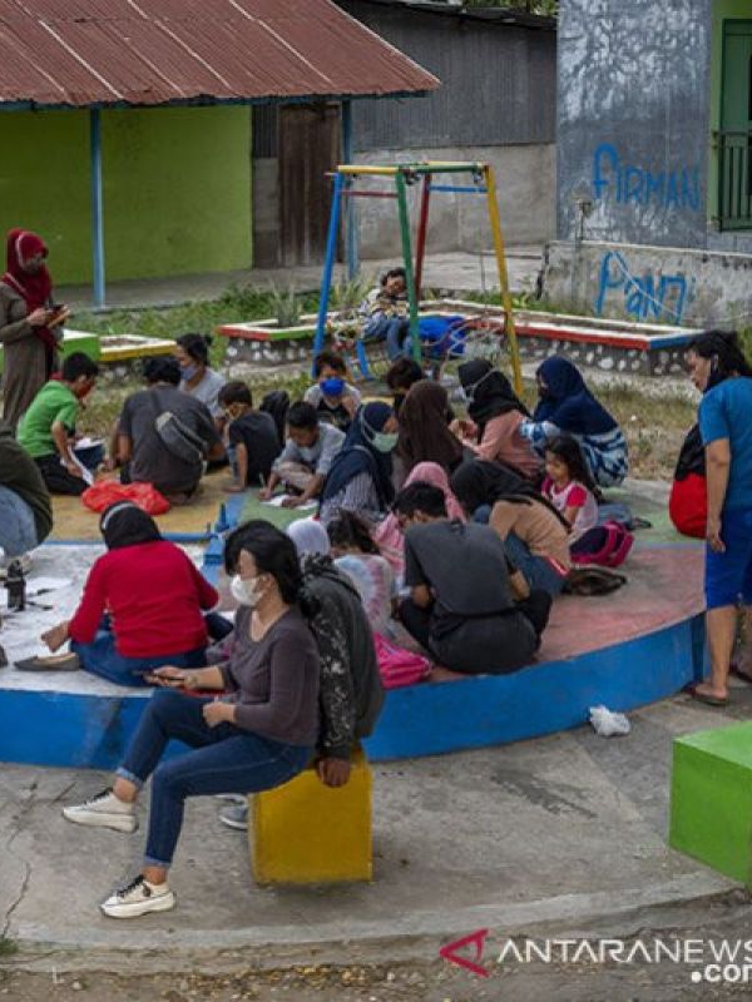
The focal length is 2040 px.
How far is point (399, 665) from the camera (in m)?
8.438
